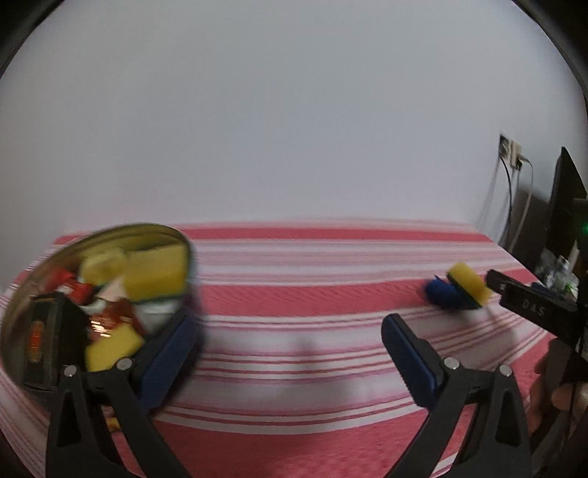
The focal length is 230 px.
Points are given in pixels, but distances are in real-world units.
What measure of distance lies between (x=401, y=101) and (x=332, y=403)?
0.551 metres

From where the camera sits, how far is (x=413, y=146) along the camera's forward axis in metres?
0.436

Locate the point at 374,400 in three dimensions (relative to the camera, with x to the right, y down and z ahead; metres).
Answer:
(0.085, 0.147, 0.175)

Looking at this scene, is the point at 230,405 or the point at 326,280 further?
the point at 326,280

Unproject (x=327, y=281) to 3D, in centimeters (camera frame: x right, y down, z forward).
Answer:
(5.5, 4.4, 31.2)

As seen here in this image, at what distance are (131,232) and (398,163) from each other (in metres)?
0.551

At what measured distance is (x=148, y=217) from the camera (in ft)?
1.471

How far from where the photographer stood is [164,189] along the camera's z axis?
0.424m

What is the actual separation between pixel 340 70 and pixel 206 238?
42.2 cm

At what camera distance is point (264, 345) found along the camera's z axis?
0.229 meters

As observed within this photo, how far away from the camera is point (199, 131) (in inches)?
14.72

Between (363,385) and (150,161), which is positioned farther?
(150,161)

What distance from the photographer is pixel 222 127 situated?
37.8 cm

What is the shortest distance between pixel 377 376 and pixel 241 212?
401 mm

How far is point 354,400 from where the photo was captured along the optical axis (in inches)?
7.00

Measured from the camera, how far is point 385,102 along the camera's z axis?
0.373 m

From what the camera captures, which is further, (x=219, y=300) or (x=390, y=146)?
(x=390, y=146)

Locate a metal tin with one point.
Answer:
[47, 257]
